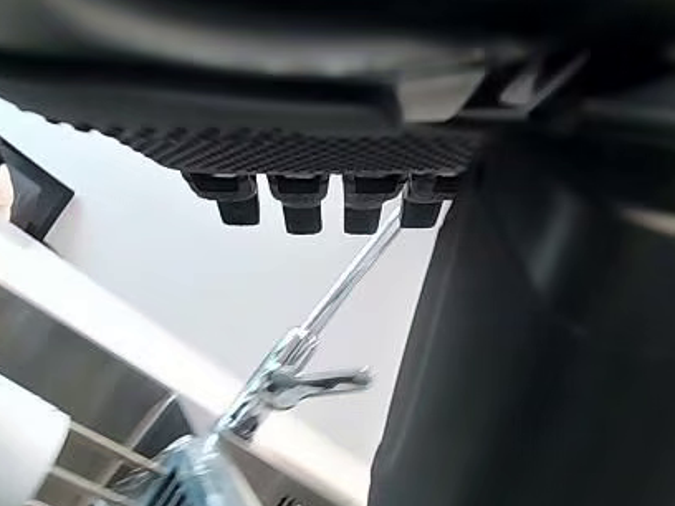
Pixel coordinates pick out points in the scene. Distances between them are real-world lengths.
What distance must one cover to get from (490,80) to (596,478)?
0.135 ft

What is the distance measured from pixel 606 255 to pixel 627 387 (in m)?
0.013

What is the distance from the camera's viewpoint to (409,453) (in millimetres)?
62

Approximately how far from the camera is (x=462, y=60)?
48 millimetres

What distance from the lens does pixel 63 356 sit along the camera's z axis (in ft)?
1.485

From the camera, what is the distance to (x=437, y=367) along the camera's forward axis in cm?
6.0

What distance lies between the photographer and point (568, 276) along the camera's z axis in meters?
0.048

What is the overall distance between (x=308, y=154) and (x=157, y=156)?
0.022 m

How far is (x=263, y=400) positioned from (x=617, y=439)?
1.552 feet

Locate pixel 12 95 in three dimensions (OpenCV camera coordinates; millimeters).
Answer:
(-34, -16, 52)

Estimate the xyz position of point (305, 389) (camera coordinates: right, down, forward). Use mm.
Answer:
(-32, 138, 484)

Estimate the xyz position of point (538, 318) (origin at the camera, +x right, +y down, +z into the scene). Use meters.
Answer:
(0.020, 0.007, 0.049)

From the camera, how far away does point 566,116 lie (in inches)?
2.03

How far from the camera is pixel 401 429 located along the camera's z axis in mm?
66

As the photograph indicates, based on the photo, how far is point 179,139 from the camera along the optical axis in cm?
6.2

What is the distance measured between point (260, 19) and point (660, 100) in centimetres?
3.8

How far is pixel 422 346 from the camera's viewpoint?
64 mm
